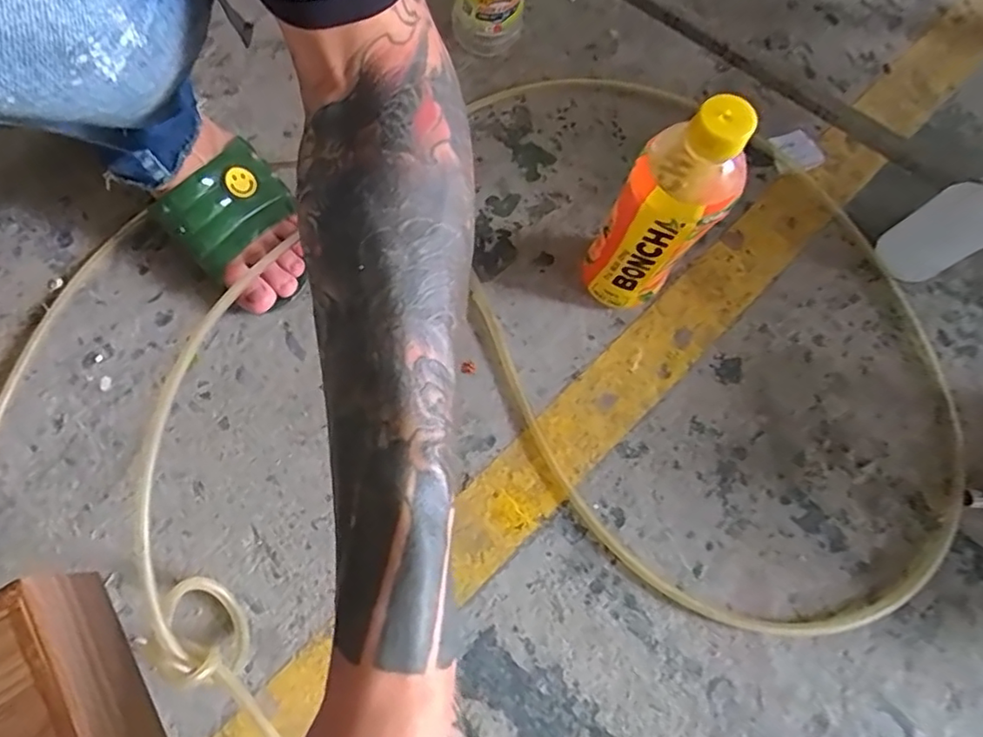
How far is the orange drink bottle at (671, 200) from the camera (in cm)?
40.7
